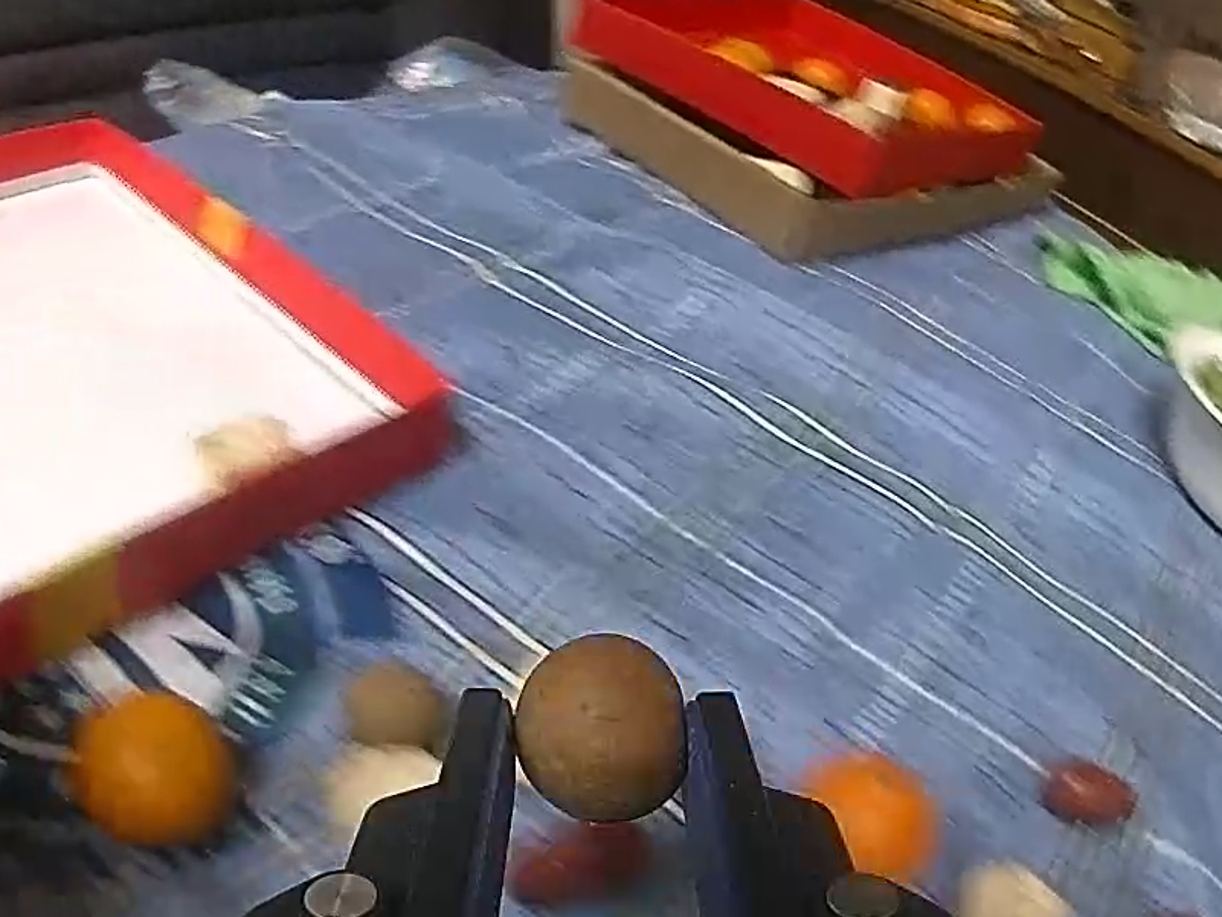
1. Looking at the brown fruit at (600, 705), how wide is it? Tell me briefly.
Maybe 0.8 in.
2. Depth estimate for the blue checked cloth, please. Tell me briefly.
12.5 in, roughly.
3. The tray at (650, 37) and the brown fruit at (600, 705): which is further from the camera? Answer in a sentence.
That's the tray.
